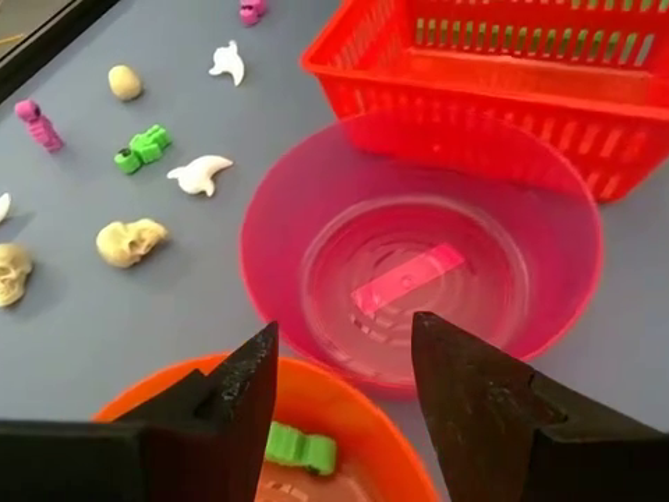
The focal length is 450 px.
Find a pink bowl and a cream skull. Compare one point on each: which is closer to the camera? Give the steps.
Pink bowl: at (414, 215), depth ~ 20.7 cm
Cream skull: at (4, 258), depth ~ 23.1 cm
Depths: 20.7 < 23.1
Answer: pink bowl
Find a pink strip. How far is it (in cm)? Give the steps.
Position in the image: (442, 258)
Edges: (357, 305), (455, 251)
Size in the image = sqrt((455 - 357)**2 + (305 - 251)**2) = 112 px
Physical size ~ 4.8 cm
Distance = focal length * physical size / size in the image = 450 * 4.8 / 112 = 19.3 cm
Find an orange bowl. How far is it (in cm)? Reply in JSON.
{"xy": [324, 406], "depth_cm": 14.2}
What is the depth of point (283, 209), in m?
0.190
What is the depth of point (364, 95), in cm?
19.8
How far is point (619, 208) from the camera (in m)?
0.191
